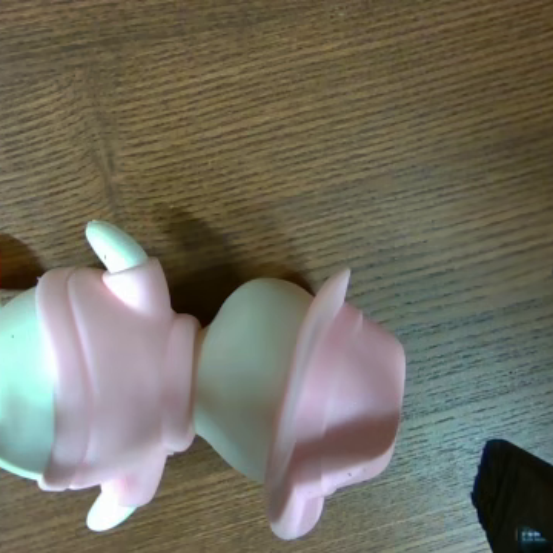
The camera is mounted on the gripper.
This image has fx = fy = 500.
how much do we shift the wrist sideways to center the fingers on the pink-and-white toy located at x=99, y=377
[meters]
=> 0.031 left
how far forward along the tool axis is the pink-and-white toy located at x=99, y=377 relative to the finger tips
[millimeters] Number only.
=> 17
